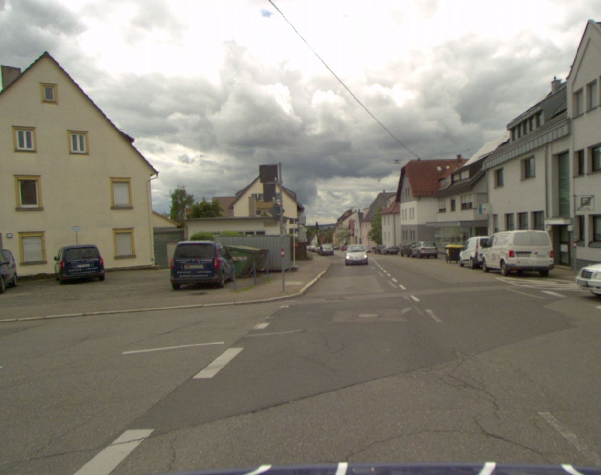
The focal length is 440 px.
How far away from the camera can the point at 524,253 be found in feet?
55.5

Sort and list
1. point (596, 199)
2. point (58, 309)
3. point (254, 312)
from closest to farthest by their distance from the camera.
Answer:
point (254, 312)
point (58, 309)
point (596, 199)

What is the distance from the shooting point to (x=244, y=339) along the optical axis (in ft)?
26.6

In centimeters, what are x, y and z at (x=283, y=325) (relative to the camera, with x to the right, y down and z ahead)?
(-29, 186, 929)

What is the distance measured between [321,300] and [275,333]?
16.1 ft

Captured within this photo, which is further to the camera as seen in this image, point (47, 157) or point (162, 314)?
point (47, 157)

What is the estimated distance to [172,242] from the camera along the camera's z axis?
38356 millimetres

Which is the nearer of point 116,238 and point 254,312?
point 254,312

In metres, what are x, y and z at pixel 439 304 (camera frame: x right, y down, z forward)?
(3.40, 1.61, 10.18)

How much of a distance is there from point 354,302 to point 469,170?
113 ft

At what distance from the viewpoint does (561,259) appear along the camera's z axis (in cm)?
2167

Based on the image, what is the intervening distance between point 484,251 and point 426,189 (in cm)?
3884

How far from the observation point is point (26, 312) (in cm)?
1301

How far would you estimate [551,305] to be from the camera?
9348mm

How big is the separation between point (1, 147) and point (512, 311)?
26.5 metres

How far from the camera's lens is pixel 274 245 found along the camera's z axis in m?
25.5

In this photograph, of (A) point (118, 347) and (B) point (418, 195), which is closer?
(A) point (118, 347)

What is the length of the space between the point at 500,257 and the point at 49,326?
16.2 metres

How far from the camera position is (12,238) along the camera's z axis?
25158 millimetres

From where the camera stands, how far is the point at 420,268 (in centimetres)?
2283

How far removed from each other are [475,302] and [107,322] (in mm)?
9072

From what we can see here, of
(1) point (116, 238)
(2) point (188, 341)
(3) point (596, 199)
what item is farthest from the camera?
(1) point (116, 238)

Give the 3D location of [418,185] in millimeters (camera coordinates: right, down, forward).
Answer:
(16457, -7119, 58554)
